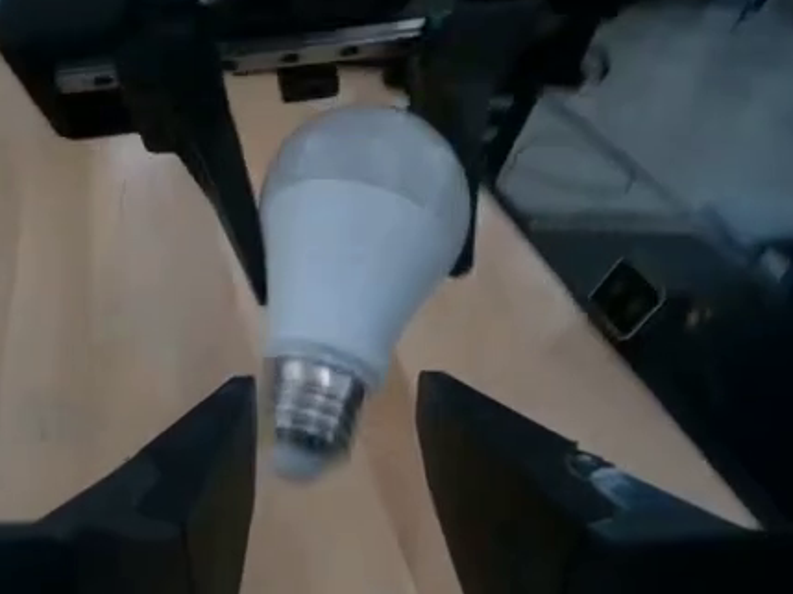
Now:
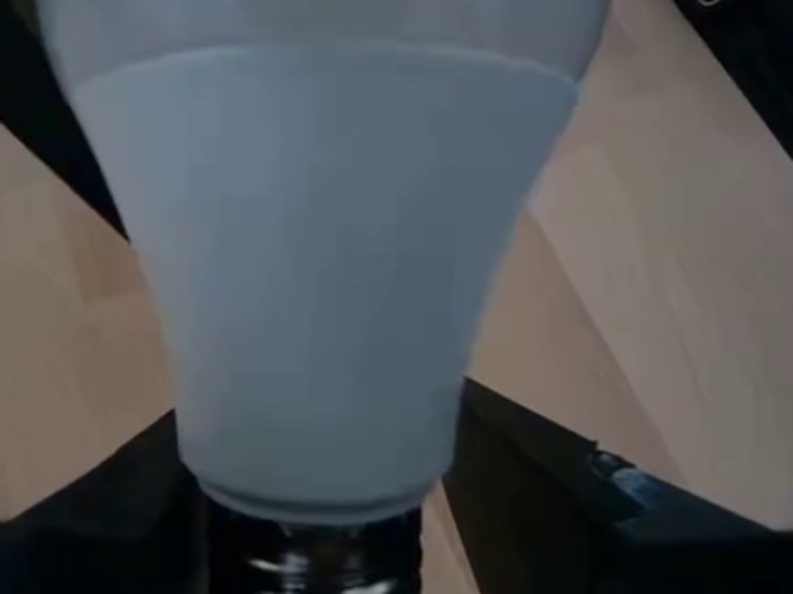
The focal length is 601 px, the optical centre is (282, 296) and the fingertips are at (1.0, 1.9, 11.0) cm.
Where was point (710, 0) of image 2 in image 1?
[624, 336]
